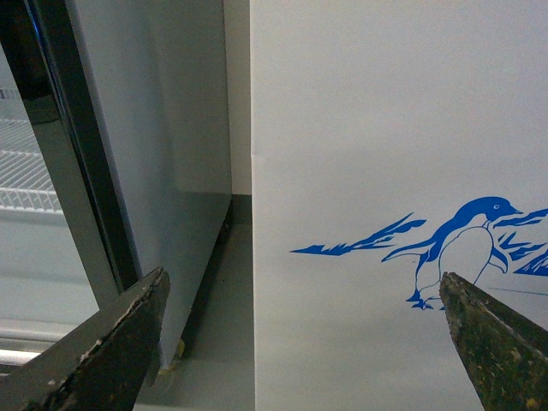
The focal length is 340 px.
Estimate the distance that separates the point at (x=83, y=168) and the point at (x=334, y=319). Give it in mm.
284 mm
At which pixel can you see a dark-framed door, and how far away, in mm?
(x=60, y=145), 293 mm
Locate a penguin and estimate the distance from the camera (mm).
(x=466, y=249), 293 mm
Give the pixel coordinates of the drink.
The camera can't see the drink from here.
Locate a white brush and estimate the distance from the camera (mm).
No white brush in view, so I can't say.
